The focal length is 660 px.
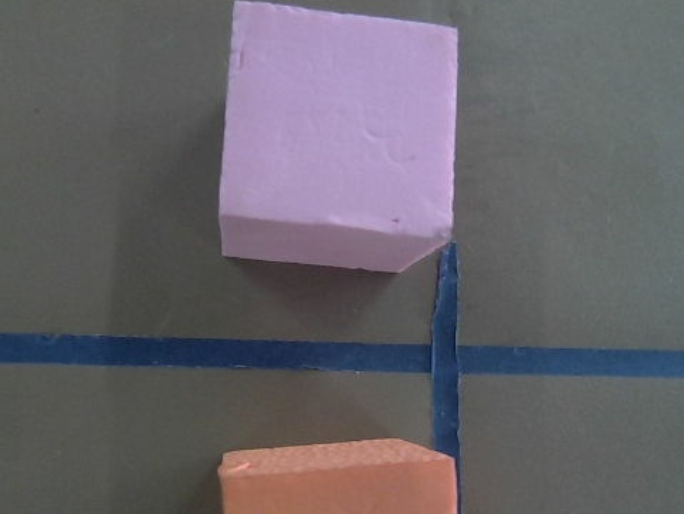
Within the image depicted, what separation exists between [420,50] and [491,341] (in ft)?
0.34

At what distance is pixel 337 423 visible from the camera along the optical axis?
221 millimetres

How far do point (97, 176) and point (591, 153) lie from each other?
7.08 inches

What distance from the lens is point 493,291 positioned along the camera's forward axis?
239 mm

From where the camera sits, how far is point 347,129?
17.9 cm

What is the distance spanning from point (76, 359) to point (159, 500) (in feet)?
0.17

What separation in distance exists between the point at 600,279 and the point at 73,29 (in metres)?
0.21

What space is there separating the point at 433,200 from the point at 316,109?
0.04m

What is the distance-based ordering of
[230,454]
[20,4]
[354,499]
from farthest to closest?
[20,4]
[230,454]
[354,499]

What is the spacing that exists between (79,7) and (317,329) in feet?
0.46

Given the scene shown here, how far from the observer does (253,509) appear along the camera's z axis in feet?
0.52

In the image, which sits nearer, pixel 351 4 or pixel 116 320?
pixel 116 320

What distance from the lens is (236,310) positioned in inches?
8.74

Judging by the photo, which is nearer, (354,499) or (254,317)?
(354,499)

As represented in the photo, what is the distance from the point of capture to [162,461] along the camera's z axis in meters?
0.21

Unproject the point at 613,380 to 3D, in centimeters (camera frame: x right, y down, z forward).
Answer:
(9.7, 4.4, 24.1)

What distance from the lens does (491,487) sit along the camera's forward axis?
0.743ft

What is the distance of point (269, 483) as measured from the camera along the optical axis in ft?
0.52

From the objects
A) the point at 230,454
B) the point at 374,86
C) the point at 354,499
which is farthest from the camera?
the point at 230,454

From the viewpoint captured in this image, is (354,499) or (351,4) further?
(351,4)

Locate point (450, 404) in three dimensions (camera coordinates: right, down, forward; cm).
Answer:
(3.7, 5.1, 22.9)

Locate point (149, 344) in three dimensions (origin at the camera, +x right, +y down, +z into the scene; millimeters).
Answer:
(-64, 29, 215)

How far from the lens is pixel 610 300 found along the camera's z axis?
0.25 m
